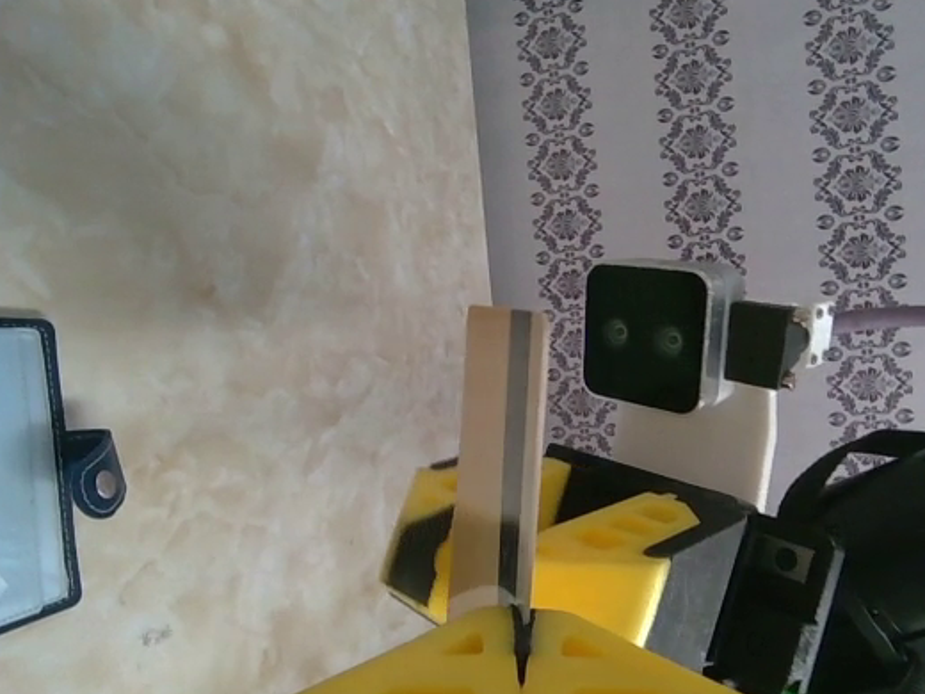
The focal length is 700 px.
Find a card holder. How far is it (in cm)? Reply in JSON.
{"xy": [4, 477], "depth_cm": 22.6}
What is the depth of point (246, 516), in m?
0.344
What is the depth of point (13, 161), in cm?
24.4
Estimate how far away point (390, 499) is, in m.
0.477
